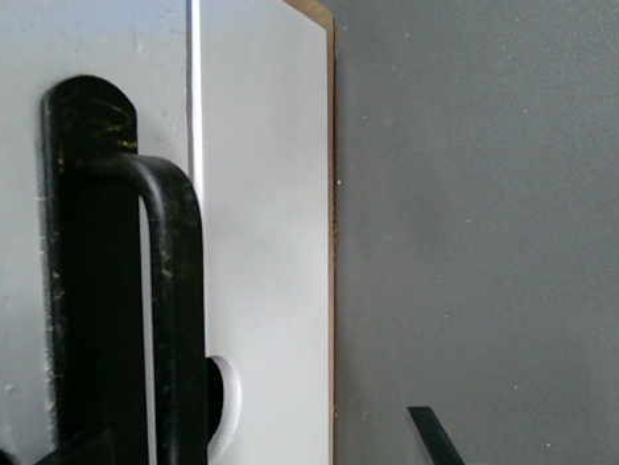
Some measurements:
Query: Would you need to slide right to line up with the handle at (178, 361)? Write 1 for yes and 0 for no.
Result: 0
